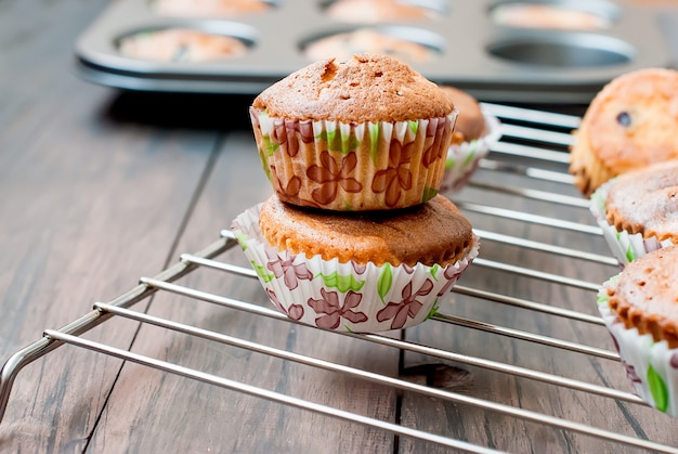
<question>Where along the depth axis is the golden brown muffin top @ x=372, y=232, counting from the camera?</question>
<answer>Approximately 394 mm.</answer>
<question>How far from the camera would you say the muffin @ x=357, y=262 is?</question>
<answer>Approximately 388 mm.</answer>
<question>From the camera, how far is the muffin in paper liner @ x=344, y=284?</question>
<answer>Approximately 390 mm.</answer>
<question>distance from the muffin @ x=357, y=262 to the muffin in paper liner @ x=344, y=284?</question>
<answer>Approximately 8 mm.</answer>
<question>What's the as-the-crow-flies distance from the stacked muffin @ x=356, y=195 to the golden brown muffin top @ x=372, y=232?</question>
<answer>Approximately 13 mm.</answer>
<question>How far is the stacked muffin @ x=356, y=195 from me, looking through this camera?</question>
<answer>Approximately 396 mm.</answer>
